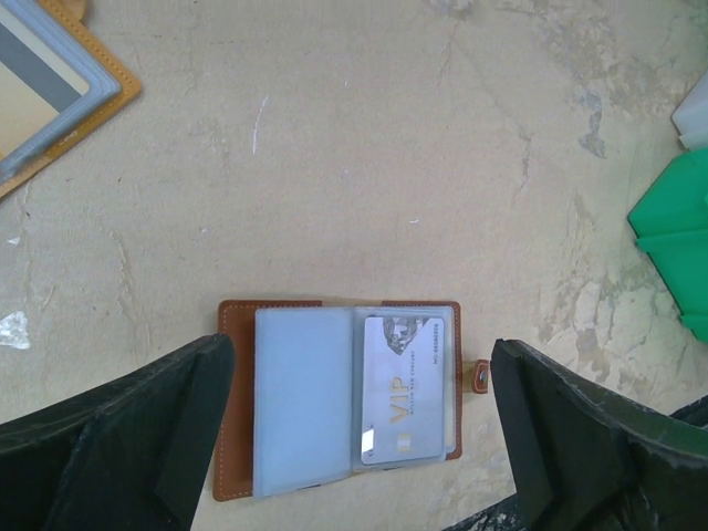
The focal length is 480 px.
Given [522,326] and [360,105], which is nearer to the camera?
[360,105]

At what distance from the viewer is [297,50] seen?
296 mm

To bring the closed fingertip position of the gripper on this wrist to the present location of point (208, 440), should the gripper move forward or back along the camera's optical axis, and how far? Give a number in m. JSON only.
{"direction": "back", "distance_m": 0.019}

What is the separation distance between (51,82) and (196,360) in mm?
183

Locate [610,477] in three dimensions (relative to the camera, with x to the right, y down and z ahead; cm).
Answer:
(3.9, 3.2, 7.0)

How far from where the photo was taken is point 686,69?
1.496 feet

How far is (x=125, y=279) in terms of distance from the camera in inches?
9.84

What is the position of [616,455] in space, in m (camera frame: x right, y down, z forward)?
(0.039, 0.028, 0.068)

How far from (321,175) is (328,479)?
0.579 feet

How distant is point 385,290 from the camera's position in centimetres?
30.6

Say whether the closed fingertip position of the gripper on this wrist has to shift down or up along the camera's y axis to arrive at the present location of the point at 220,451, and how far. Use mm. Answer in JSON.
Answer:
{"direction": "down", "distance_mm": 72}

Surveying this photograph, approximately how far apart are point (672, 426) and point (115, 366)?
9.52 inches

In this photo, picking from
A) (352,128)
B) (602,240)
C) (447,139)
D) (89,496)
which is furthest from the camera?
(602,240)

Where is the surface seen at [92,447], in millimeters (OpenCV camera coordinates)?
(-42, 29, 79)

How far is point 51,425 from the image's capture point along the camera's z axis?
0.264 feet

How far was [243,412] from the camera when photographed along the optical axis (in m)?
0.258

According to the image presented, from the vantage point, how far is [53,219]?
24.0cm

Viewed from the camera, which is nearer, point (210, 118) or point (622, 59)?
point (210, 118)

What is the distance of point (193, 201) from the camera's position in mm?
266

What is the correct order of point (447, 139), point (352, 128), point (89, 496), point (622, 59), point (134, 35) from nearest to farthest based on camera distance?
1. point (89, 496)
2. point (134, 35)
3. point (352, 128)
4. point (447, 139)
5. point (622, 59)

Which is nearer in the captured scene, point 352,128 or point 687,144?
point 352,128

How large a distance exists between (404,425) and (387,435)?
12 millimetres

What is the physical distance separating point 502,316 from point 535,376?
24.6 cm

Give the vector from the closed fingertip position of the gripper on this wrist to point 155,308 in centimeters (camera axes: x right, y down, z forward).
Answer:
(-10.5, -0.3, 10.6)

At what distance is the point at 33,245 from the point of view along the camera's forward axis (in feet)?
0.775

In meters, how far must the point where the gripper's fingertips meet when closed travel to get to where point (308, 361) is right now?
0.118

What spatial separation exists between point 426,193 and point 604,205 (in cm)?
17.8
